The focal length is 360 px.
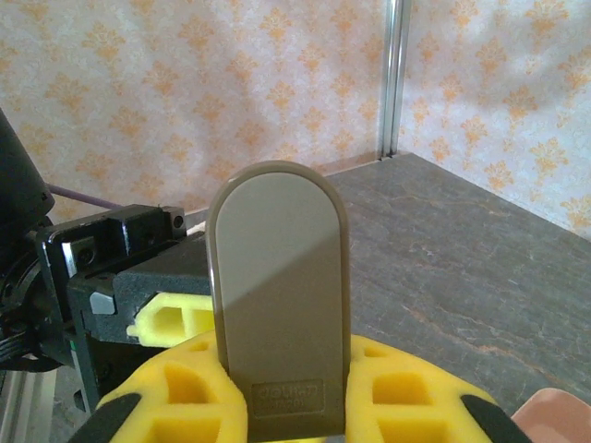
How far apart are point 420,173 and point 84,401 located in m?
0.699

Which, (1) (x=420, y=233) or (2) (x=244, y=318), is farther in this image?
(1) (x=420, y=233)

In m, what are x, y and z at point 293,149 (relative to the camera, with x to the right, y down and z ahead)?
(-0.013, -0.150, 0.779)

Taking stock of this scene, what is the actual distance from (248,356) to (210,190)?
0.693m

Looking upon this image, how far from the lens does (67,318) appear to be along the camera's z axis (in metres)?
0.132

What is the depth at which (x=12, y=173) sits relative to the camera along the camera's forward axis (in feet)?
0.529

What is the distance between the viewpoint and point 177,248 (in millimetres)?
130

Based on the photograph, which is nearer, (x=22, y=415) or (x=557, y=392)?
(x=557, y=392)

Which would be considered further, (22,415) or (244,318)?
(22,415)

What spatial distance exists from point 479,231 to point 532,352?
0.728 feet

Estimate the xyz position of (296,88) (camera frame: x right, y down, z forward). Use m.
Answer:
(-0.005, -0.259, 0.716)

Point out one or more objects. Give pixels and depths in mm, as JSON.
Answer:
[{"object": "corner post", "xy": [395, 78], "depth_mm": 778}]

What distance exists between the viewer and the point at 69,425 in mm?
339

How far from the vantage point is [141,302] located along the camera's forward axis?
111 millimetres

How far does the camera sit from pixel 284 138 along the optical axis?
0.759 meters

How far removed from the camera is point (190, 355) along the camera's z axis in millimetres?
76

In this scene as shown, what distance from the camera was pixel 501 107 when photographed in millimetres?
595

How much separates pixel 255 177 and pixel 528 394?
39.1 centimetres
